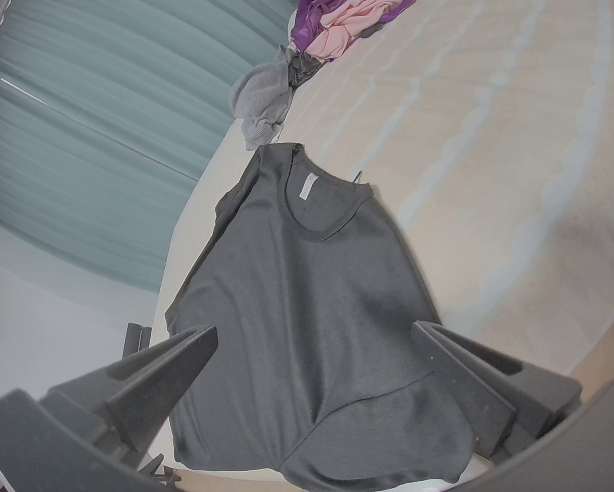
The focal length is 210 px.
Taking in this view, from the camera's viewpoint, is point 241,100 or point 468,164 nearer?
point 468,164

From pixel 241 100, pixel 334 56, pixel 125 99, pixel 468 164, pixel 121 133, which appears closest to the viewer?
pixel 468 164

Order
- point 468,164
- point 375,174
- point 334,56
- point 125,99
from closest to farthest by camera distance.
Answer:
point 468,164 → point 375,174 → point 334,56 → point 125,99

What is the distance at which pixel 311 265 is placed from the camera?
0.200 m

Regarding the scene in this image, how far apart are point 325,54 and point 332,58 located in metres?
0.018

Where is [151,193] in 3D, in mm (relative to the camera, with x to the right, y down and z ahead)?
(-1318, -413, 1536)

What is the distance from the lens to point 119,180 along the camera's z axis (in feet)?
4.448

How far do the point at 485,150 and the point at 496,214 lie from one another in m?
0.047

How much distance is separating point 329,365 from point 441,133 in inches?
7.62

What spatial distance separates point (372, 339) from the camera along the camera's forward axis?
0.129 m

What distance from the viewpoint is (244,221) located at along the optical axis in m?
0.357

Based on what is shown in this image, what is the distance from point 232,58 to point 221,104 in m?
0.342

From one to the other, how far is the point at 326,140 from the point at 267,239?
15.0cm

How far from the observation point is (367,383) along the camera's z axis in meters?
0.119

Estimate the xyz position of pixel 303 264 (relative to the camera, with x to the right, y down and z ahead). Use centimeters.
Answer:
(-0.3, 1.8, 20.7)

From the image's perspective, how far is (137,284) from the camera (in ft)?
7.010

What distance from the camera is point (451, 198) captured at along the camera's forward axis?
11.9cm

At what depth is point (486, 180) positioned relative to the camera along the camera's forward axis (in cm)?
10.2

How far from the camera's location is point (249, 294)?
0.266 meters

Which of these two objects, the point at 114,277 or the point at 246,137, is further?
the point at 114,277

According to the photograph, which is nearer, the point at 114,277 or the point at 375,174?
the point at 375,174

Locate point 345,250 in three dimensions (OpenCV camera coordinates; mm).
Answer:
(32, 4, 175)

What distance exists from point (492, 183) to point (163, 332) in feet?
2.975
